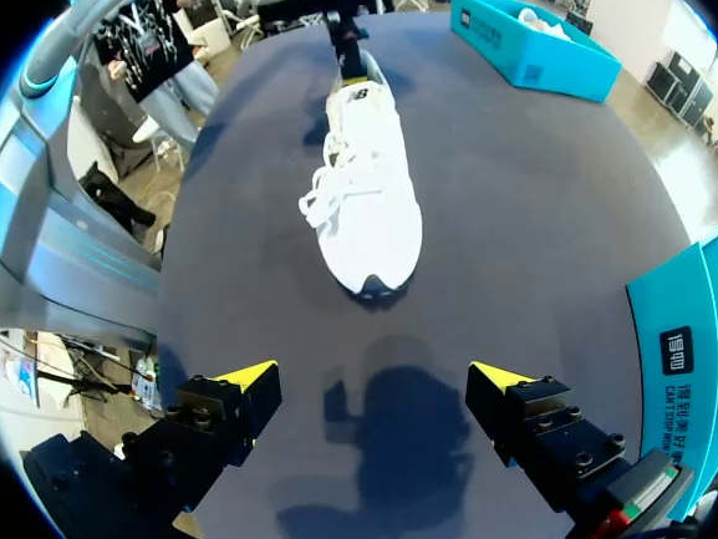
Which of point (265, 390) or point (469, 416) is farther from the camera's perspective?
point (469, 416)

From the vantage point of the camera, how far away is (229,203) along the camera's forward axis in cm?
33.5

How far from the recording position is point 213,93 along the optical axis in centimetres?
106.8

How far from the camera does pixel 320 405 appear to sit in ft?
0.757

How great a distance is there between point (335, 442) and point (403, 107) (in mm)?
454

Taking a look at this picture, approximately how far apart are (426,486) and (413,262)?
0.223m

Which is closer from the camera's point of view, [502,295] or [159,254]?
[502,295]

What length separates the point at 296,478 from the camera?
205 mm

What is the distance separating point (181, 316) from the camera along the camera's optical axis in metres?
0.287

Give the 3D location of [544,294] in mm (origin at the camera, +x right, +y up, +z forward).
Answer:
(199, -27, 230)

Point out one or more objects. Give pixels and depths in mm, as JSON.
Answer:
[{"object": "shoe", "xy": [365, 196], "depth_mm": 211}]

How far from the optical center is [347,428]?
219 millimetres

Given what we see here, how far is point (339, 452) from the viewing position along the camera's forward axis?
21.2 cm

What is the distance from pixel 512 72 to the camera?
0.332m

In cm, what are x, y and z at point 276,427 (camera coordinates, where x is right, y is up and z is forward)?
(-8.8, -16.3, 22.8)

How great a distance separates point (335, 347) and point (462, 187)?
23.2cm

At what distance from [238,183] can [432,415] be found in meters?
0.386

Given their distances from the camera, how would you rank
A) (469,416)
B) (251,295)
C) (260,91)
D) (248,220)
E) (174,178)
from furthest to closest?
(174,178)
(260,91)
(248,220)
(251,295)
(469,416)
